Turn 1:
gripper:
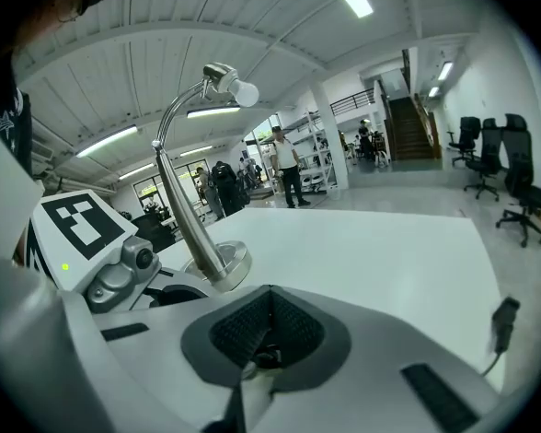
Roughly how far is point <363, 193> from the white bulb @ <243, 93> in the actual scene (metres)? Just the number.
2.97
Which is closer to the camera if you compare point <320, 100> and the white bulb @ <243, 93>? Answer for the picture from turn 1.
white bulb @ <243, 93>
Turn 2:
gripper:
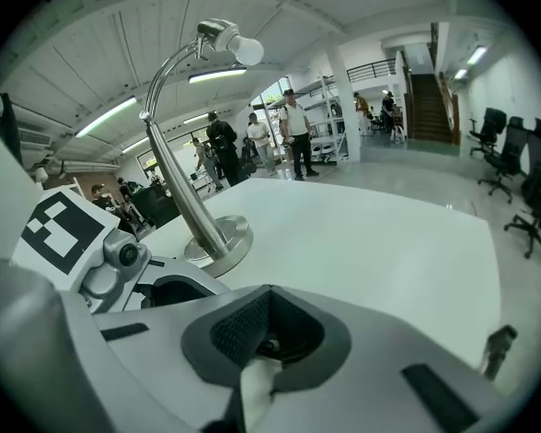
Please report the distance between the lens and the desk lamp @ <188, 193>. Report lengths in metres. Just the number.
0.19
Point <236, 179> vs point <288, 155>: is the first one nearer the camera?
yes
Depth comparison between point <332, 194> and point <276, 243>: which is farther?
point <332, 194>
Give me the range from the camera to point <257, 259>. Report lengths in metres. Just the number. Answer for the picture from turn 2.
0.21
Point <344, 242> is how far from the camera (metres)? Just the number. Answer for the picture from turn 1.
0.22
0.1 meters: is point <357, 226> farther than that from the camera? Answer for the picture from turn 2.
yes
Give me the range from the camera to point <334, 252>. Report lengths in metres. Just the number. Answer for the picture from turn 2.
0.17
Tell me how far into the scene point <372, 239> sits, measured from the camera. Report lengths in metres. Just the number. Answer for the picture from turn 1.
0.19
